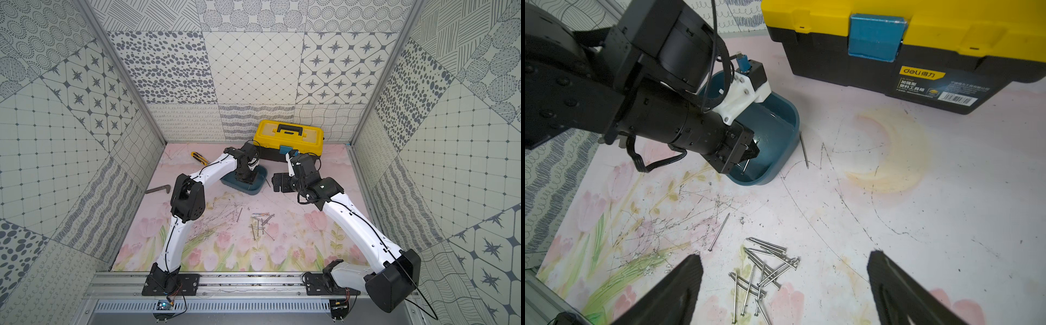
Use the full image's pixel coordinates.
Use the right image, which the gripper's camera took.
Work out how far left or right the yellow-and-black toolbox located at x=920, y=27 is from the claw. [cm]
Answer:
15.1 centimetres to the right
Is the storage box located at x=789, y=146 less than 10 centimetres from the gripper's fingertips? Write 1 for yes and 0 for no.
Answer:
0
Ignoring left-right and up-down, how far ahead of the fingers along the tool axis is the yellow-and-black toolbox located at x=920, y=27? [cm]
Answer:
18.0 centimetres
